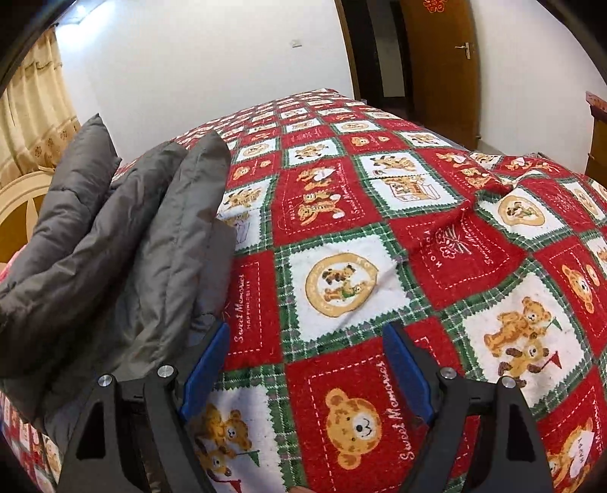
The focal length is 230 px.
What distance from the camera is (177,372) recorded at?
0.223 ft

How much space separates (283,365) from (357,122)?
1.475ft

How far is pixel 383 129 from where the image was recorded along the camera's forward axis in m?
0.35

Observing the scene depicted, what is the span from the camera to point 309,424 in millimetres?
98

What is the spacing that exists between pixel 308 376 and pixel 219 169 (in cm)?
16.2

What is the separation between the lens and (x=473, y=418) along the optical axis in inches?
2.92

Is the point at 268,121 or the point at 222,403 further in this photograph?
the point at 268,121

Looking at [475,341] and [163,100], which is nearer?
[475,341]

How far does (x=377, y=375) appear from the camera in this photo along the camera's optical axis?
10.8 centimetres

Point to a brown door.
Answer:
(444,68)

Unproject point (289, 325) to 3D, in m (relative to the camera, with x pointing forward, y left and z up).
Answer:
(0.141, 0.010, -0.040)

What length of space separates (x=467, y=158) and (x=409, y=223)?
0.19m

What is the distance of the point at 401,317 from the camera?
0.417ft

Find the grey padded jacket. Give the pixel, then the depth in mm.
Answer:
(114, 242), 104 mm

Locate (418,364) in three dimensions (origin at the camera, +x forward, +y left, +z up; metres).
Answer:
(0.075, -0.043, -0.039)

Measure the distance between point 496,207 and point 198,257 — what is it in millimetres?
251

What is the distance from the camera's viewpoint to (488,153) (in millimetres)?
1386

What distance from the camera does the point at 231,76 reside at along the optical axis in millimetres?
1491

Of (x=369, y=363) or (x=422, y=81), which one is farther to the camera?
(x=422, y=81)
